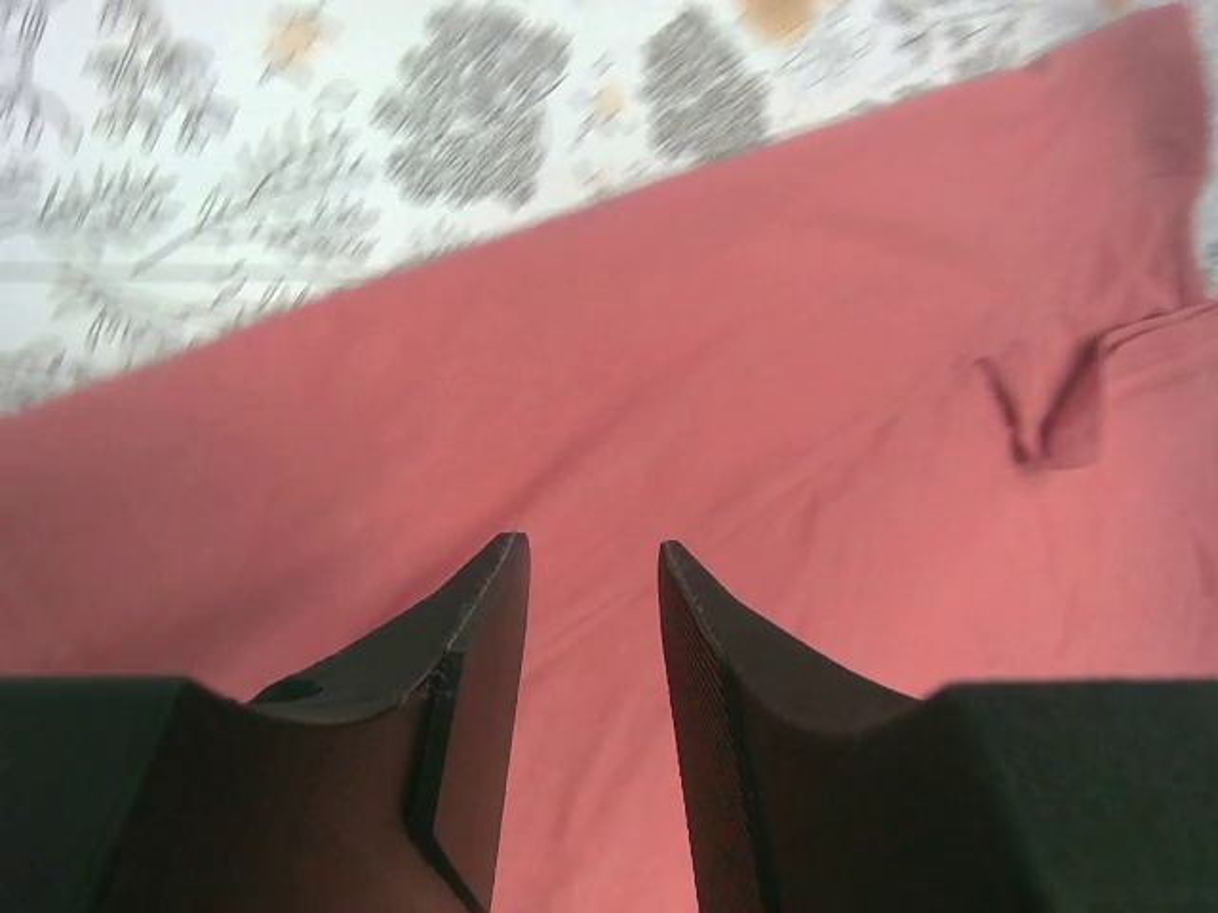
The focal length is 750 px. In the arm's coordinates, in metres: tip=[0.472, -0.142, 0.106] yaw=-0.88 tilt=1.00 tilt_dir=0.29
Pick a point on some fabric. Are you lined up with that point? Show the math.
Fabric: pixel (826, 360)
Spot straight below the gripper: (439, 524)
Gap right in the image: about 0.161 m
Gap up in the image: about 0.063 m
Image right, in the arm's axes = (cos(yaw), sin(yaw)) = (cos(-0.88), sin(-0.88)) = (0.637, -0.771)
Image up, in the arm's axes = (-sin(yaw), cos(yaw)) = (0.771, 0.637)
Move = gap right * image right + gap up * image up = 0.161 * (0.637, -0.771) + 0.063 * (0.771, 0.637) = (0.151, -0.084) m
Goal = tip + move = (0.472, -0.142) + (0.151, -0.084) = (0.623, -0.226) m
Length of the move = sqrt(0.151^2 + (-0.084)^2) = 0.173 m
Lined up (within 0.02 m)? 0.173 >= 0.02, so no
